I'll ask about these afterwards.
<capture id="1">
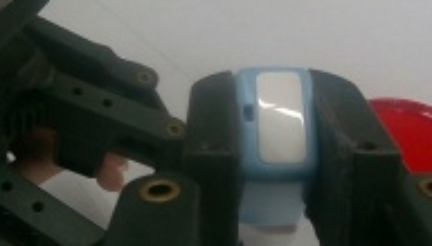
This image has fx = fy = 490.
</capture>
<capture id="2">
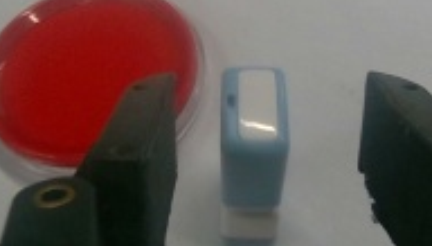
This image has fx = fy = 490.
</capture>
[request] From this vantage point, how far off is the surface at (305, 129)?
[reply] 169 millimetres.
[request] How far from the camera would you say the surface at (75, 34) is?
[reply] 179 millimetres.
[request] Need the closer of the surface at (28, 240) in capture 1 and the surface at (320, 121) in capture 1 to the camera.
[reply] The surface at (320, 121) in capture 1.
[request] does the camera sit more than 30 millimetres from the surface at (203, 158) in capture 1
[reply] Yes.
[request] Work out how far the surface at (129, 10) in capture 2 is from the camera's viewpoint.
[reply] 181 millimetres.
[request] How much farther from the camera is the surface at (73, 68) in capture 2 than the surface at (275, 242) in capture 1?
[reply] 62 millimetres.
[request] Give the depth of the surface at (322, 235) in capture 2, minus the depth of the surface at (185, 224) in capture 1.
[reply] 88 millimetres.
